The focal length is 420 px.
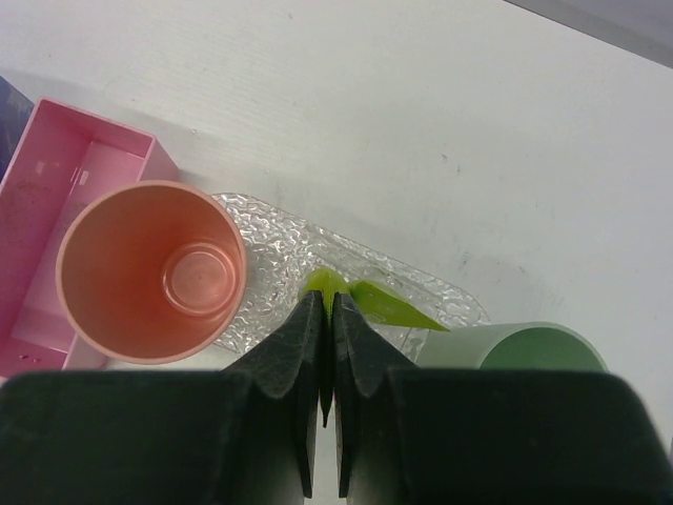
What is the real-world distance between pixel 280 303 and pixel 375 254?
8.8 centimetres

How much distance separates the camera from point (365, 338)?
99mm

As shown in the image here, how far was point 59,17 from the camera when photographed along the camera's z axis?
0.326m

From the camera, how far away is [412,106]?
36.2 centimetres

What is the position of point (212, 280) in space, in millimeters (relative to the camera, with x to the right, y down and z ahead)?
(-94, 23, 320)

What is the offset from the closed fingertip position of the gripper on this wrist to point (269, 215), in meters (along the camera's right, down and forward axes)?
(-0.049, -0.048, 0.185)

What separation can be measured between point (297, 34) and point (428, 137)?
0.144 m

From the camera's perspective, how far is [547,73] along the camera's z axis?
385 mm

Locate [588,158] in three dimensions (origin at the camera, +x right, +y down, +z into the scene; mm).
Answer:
(237, -87, 383)

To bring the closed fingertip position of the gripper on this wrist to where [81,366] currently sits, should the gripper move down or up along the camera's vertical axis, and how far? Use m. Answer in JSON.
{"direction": "down", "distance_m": 0.055}

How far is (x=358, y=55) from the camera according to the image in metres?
0.359

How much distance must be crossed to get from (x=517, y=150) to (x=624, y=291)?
0.162 metres

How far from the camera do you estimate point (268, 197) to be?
33.7 cm

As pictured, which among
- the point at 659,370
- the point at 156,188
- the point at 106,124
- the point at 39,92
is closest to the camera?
the point at 156,188

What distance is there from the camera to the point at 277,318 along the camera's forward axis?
329mm

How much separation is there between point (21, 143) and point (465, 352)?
0.289m

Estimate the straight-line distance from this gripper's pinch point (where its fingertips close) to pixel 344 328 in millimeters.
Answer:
45

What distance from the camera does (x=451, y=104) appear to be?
368 mm

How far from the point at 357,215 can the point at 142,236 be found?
16.8cm

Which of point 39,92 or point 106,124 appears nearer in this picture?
point 106,124

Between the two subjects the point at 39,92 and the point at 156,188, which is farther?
the point at 39,92

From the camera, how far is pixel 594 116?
0.388 meters

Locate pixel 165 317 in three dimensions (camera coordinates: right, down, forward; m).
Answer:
(-0.115, 0.045, 0.282)

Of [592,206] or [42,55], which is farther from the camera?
[592,206]

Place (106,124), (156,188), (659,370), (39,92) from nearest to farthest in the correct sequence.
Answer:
(156,188), (106,124), (39,92), (659,370)

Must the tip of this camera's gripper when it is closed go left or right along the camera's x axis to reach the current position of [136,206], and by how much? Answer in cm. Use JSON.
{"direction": "left", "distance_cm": 10.0}

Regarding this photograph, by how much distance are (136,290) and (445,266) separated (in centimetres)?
23.9
